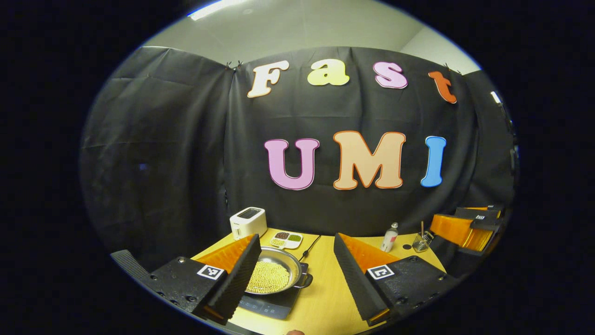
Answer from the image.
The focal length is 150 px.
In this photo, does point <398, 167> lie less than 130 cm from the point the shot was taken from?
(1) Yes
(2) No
1
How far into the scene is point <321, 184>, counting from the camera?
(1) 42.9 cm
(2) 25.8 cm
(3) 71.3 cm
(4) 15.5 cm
3
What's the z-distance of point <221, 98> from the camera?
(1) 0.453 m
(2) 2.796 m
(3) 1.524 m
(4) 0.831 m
4
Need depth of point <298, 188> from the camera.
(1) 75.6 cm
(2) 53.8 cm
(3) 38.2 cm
1
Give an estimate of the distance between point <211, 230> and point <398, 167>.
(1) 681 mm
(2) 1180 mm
2
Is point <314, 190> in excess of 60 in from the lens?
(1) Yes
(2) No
2
